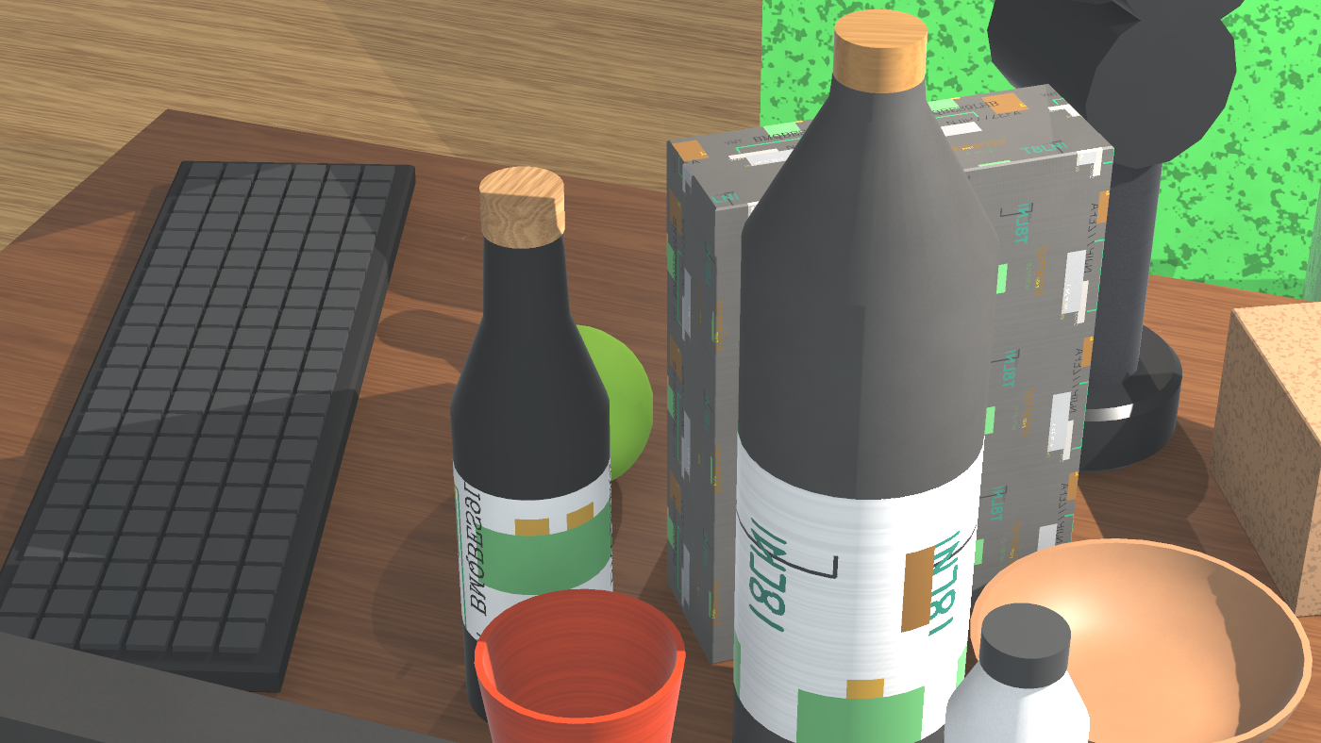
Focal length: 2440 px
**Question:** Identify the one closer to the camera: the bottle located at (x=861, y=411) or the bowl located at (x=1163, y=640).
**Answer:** the bottle

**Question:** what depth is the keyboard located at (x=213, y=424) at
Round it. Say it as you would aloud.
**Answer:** forty-four inches

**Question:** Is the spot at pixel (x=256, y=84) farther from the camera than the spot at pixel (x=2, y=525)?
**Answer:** yes

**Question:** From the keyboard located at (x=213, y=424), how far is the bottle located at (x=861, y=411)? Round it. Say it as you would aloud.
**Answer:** sixteen inches

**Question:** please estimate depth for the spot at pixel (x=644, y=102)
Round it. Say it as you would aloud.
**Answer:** one hundred thirty inches

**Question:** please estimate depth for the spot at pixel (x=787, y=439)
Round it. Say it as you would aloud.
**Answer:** thirty-three inches

